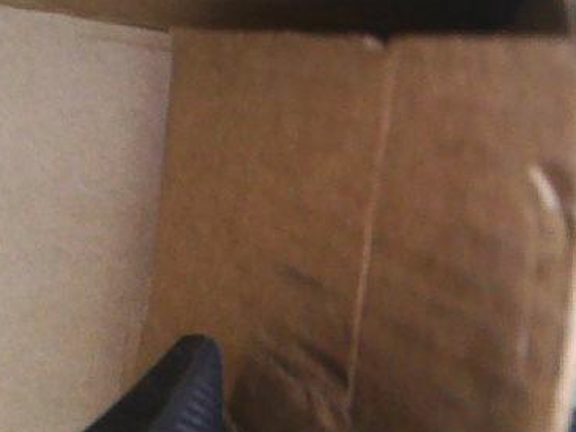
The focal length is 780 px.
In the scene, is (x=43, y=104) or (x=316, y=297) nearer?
(x=316, y=297)

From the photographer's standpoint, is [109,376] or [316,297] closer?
[316,297]

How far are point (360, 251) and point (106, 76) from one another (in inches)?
3.90

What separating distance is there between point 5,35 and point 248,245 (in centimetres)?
8.4

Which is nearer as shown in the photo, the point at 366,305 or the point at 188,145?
the point at 366,305

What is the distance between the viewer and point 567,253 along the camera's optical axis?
0.071m

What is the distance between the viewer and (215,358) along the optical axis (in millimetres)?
114

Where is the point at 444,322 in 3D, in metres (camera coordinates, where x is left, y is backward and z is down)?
(-0.017, -0.086, 0.012)

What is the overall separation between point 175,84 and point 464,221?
105mm

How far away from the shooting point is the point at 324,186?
0.110m

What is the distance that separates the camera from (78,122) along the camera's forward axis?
0.180 meters

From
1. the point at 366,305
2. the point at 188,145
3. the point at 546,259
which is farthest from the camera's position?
the point at 188,145

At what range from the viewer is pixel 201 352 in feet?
0.365

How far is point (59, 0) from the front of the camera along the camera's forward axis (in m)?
0.164

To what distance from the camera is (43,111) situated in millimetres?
179

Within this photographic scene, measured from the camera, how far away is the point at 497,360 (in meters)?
0.079

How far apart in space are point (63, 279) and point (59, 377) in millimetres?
23

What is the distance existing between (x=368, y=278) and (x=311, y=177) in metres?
0.021

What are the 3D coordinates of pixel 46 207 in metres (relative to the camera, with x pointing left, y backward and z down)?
(0.054, -0.181, -0.002)

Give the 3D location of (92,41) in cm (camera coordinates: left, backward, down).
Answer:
(4.4, -17.8, -3.9)

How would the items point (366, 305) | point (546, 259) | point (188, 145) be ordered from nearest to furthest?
point (546, 259)
point (366, 305)
point (188, 145)

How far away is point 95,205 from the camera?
18.1 centimetres
